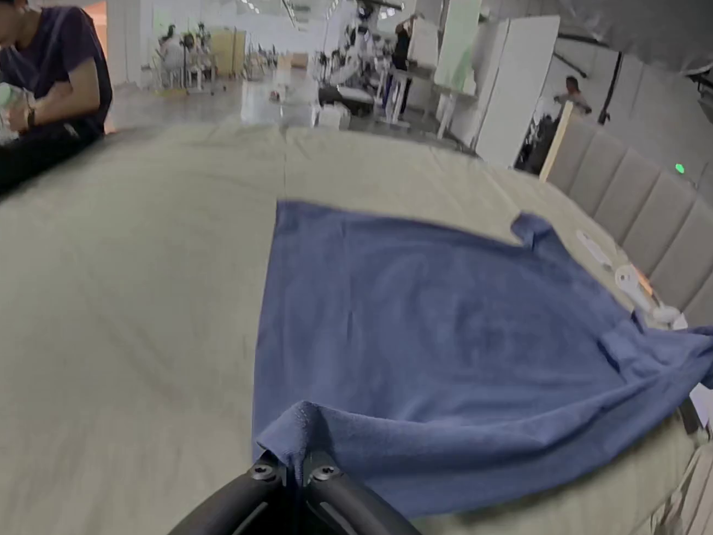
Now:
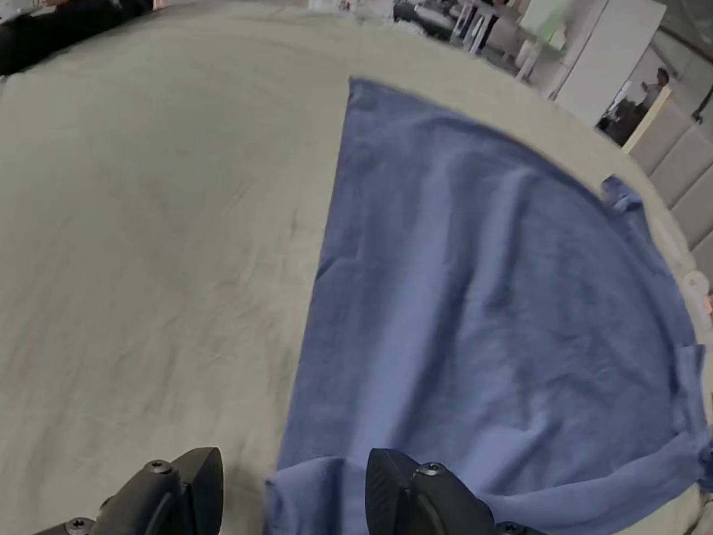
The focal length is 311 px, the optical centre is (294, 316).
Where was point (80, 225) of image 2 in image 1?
[90, 353]
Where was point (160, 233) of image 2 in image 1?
[150, 357]
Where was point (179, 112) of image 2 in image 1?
[147, 255]
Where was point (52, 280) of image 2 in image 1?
[76, 394]
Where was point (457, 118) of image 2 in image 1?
[366, 218]
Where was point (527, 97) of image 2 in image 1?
[440, 164]
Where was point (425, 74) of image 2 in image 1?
[341, 178]
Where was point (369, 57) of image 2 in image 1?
[293, 173]
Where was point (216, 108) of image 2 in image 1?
[175, 249]
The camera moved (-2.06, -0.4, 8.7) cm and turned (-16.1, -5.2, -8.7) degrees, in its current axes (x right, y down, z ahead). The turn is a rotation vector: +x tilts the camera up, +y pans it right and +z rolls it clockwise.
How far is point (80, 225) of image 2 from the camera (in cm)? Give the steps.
In image 1: (90, 353)
Lens distortion: too large to triangulate
Depth by eye ~ 16.5 cm
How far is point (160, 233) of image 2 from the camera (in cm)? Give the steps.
In image 1: (150, 357)
Lens distortion: too large to triangulate
Depth by eye ~ 16.8 cm
